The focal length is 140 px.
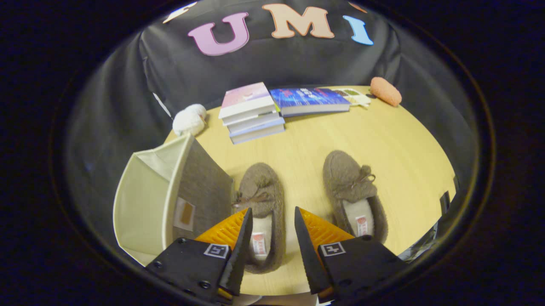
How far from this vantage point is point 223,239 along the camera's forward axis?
79 mm

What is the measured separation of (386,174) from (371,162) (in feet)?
0.172

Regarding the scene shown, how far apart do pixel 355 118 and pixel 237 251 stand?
1.680 feet

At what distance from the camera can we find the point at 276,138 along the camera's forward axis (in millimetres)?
404

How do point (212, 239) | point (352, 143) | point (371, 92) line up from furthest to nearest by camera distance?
1. point (371, 92)
2. point (352, 143)
3. point (212, 239)

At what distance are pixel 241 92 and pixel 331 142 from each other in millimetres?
382

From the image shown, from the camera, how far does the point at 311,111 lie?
0.425 m

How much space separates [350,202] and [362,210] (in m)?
0.027

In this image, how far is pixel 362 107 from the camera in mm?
459

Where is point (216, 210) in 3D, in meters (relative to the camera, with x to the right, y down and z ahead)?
(-0.104, 0.101, 0.209)

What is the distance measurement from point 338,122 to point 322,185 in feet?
0.848

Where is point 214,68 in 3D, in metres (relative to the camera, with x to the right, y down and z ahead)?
(-0.325, -0.542, 0.523)

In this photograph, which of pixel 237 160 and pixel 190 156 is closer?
pixel 190 156

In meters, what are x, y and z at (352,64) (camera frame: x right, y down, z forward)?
(0.457, -0.649, 0.551)

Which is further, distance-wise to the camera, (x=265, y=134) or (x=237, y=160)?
(x=265, y=134)

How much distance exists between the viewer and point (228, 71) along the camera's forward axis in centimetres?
56.7

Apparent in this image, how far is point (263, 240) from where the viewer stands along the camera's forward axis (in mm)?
187

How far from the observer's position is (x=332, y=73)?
2.067 feet

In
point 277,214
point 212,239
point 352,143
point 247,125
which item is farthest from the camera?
point 247,125

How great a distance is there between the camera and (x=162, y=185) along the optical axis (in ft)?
0.838

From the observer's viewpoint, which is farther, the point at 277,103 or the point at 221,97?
the point at 221,97

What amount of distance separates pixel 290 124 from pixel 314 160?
6.81 inches

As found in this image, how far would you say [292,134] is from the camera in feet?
1.328
